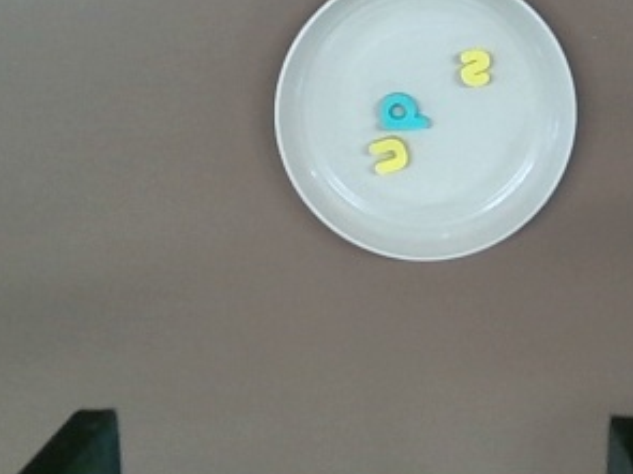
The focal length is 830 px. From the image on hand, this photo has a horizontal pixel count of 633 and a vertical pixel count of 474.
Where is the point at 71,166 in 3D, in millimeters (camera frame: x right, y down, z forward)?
(-169, -51, 606)

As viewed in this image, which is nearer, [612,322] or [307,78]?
[307,78]

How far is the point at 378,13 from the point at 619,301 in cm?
27.1

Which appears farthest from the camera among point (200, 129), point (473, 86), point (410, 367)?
point (410, 367)

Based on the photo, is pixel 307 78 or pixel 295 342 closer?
pixel 307 78

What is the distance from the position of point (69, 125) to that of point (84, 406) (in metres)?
0.22

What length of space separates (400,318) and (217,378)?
14.5cm

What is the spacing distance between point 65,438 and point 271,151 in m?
0.45

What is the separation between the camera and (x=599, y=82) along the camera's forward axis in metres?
0.54

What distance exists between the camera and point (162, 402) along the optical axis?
0.67 metres

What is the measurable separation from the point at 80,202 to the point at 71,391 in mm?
151

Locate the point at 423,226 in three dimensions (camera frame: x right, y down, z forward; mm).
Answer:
(76, -8, 584)

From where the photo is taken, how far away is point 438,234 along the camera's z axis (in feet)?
1.91

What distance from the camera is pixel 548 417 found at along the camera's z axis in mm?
632

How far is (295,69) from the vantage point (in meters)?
0.55

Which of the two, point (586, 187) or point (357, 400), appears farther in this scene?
point (357, 400)

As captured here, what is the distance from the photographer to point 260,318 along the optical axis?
2.070 feet

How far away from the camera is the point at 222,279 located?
0.62 m

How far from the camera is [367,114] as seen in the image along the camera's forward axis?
1.844 feet

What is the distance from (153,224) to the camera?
0.61 metres

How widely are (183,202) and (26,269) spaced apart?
0.13 m

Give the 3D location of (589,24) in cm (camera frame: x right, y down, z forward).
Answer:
(18.2, -14.1, 52.6)

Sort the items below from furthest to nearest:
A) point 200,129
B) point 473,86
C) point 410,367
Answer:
point 410,367, point 200,129, point 473,86
